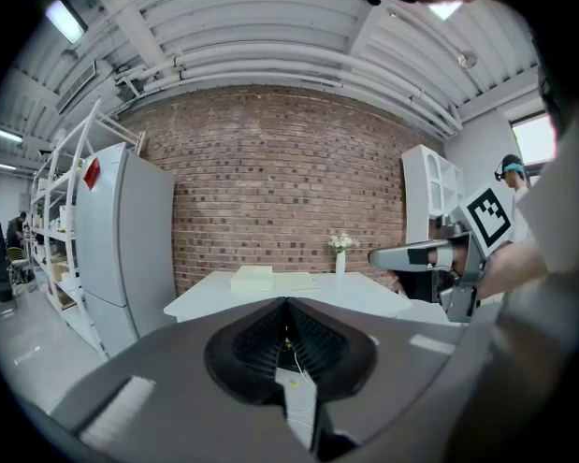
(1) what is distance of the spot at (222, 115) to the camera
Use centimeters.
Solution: 100.6 cm.
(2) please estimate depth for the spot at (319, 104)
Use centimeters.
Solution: 112.0 cm.
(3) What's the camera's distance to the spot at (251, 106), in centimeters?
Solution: 103.7 cm.
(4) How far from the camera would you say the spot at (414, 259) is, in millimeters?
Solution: 134 mm.
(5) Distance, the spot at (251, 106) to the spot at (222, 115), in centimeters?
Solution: 28.4 cm.
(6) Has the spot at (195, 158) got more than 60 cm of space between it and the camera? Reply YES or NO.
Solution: YES.
